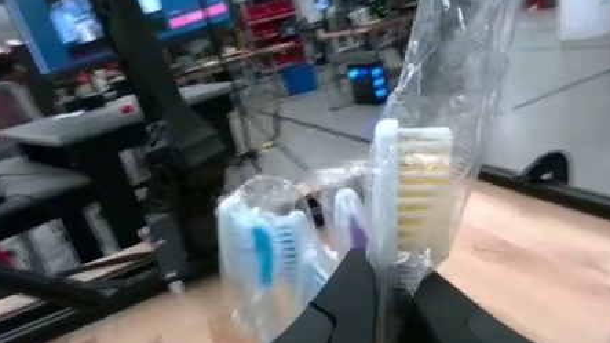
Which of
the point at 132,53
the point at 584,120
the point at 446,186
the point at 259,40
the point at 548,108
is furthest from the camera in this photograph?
the point at 259,40

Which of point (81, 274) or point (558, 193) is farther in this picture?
point (81, 274)

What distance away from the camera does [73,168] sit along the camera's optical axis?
94.6cm

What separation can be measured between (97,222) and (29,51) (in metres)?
0.587

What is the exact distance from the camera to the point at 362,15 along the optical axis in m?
5.629

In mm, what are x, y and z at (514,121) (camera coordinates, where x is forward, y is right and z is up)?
(3521, 1704, 403)

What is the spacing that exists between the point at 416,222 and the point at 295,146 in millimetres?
4219

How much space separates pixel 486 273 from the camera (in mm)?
412

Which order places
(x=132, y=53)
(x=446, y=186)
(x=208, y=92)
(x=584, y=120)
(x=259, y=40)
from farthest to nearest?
(x=259, y=40) > (x=584, y=120) > (x=208, y=92) > (x=132, y=53) > (x=446, y=186)

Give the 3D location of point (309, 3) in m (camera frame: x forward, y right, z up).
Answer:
(5.695, 0.066, 2.098)

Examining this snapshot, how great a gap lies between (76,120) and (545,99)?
3.889 meters

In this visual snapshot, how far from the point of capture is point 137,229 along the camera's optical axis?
38.63 inches

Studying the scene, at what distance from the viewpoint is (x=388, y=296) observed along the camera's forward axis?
85 mm

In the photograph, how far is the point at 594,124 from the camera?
10.145 feet

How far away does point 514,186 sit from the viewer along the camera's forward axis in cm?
55.5

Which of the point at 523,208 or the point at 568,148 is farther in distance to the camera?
the point at 568,148

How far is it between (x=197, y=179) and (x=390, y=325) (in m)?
0.449

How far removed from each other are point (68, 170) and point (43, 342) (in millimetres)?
554

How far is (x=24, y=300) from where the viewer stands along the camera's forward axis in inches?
21.95

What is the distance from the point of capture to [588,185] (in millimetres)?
2315

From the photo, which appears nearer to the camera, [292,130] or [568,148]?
[568,148]

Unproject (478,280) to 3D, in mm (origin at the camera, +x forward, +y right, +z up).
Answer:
(405, 164, -102)

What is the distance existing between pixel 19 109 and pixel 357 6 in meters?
4.287
